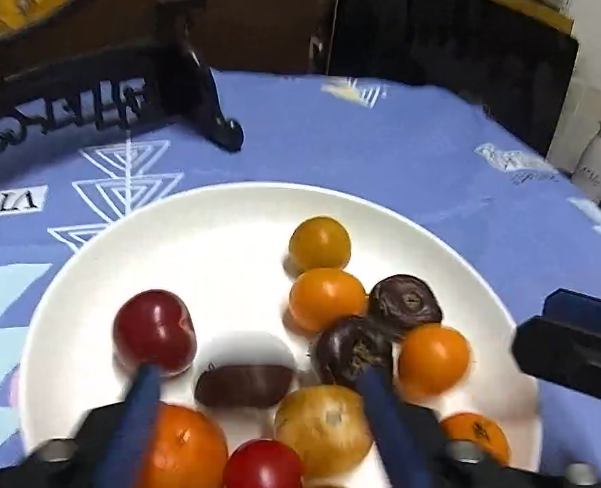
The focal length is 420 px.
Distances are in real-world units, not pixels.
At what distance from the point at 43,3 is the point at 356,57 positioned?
0.951m

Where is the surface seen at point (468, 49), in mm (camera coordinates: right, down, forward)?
(526, -600, 1114)

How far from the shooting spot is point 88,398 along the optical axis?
6.39 inches

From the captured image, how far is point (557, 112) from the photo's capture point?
4.434 feet

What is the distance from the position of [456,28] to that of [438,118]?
75.8 centimetres

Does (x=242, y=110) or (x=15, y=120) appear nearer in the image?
(x=15, y=120)

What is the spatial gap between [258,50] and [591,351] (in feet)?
3.630

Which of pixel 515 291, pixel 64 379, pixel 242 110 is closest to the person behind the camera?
pixel 64 379

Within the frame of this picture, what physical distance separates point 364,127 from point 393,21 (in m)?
0.741

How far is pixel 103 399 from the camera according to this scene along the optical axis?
16.7 cm

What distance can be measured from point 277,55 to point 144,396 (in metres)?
1.114

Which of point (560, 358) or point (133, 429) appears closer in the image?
point (133, 429)

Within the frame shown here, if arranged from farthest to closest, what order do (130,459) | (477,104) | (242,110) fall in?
(477,104)
(242,110)
(130,459)

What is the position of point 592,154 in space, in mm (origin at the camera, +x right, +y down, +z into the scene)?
(1007, -318, 1153)

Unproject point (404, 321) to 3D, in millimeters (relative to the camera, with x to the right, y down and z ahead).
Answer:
(58, 42, 222)

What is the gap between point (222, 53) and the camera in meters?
1.014

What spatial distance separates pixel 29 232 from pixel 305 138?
27.7 centimetres

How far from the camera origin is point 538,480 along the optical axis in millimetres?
68

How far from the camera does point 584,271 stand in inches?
13.19

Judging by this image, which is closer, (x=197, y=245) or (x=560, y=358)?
(x=560, y=358)

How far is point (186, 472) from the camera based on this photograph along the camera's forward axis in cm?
12.4

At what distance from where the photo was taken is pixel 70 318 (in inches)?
7.07

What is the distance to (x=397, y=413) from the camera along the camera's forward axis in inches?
3.63
